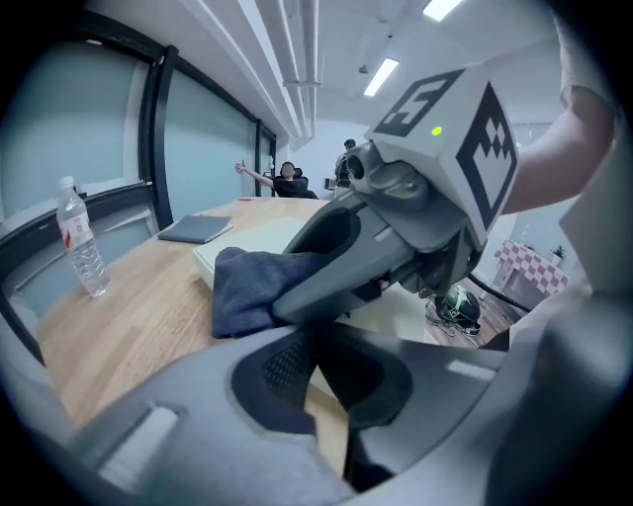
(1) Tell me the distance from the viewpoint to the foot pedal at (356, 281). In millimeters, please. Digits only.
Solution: no foot pedal in view
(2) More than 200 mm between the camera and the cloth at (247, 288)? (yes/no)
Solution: no
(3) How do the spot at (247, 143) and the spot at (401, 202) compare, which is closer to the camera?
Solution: spot at (401, 202)
